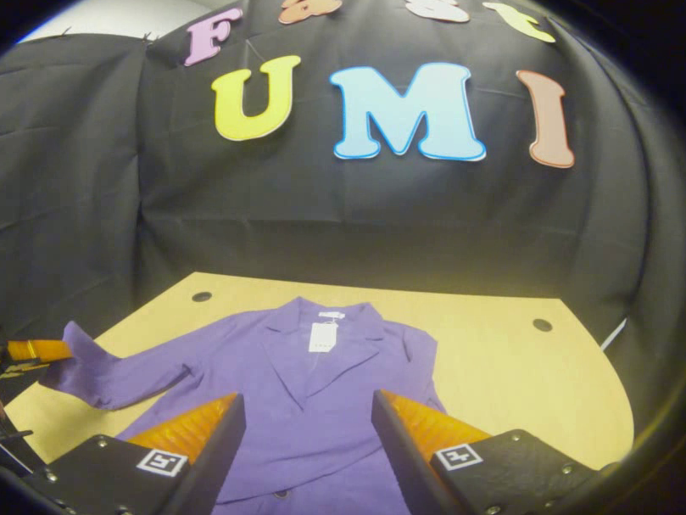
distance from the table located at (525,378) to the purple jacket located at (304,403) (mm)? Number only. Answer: 373
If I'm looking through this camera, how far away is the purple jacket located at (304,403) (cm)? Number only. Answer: 31.9
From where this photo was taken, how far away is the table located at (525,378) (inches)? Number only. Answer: 13.6
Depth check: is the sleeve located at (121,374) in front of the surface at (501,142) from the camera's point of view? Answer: yes
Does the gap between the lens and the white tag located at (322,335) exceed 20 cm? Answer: yes
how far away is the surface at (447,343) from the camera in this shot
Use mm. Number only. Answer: 464
